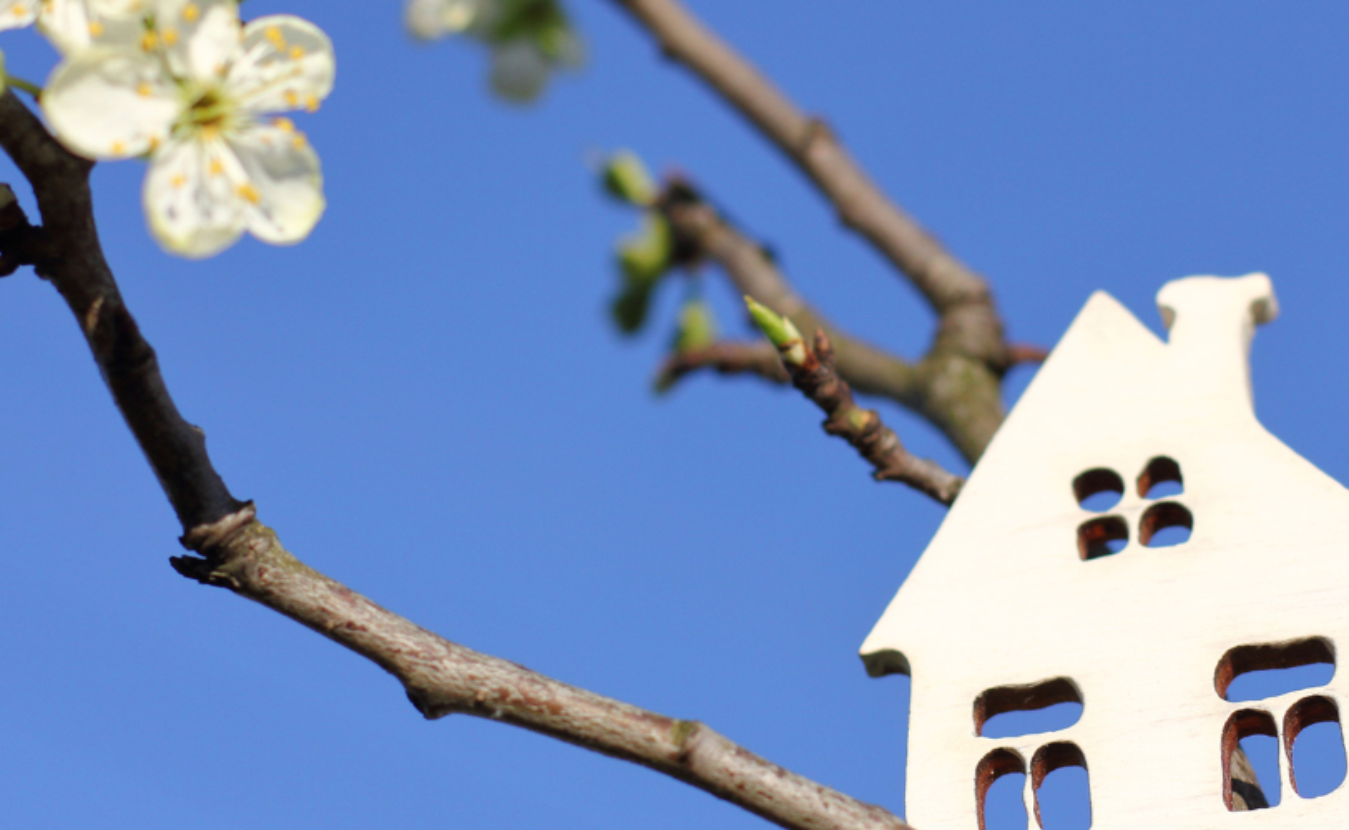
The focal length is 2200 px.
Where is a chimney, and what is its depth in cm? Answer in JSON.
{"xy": [1216, 331], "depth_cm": 21.8}
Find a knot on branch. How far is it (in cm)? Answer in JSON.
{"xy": [213, 548], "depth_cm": 16.9}
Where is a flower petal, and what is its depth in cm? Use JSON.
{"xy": [110, 102], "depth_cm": 15.5}
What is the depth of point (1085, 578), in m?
0.201
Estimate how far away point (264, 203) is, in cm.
16.3
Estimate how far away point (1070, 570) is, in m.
0.202
